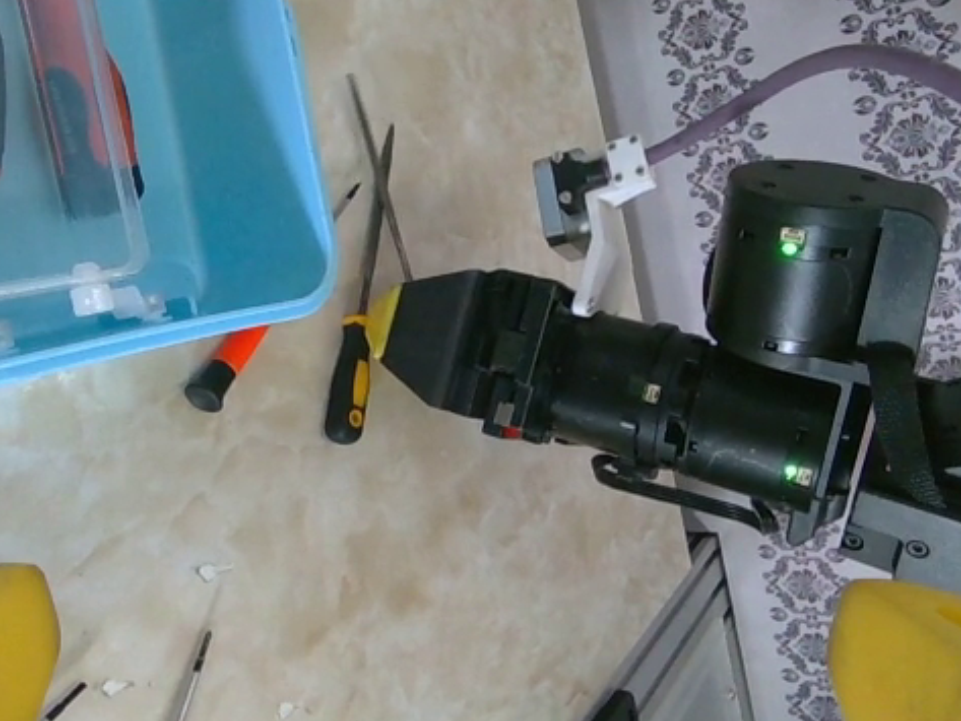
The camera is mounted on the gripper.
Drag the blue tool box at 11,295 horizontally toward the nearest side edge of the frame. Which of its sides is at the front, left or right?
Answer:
left
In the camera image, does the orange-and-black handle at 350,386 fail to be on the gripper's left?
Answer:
no
